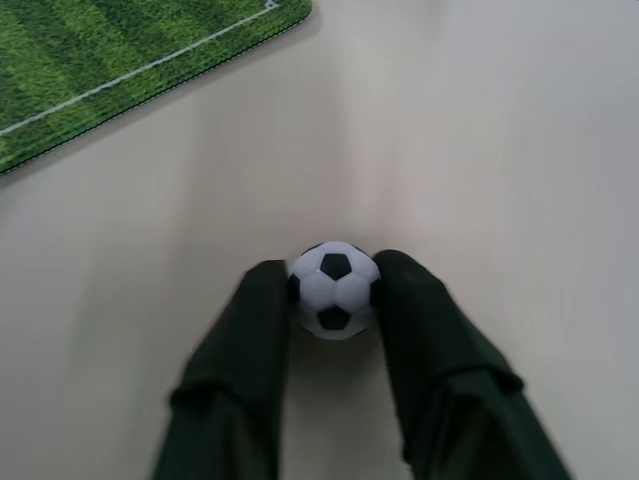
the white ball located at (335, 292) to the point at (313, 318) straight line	8 mm
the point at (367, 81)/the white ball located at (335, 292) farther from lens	The point at (367, 81)
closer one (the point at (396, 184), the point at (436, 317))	The point at (436, 317)
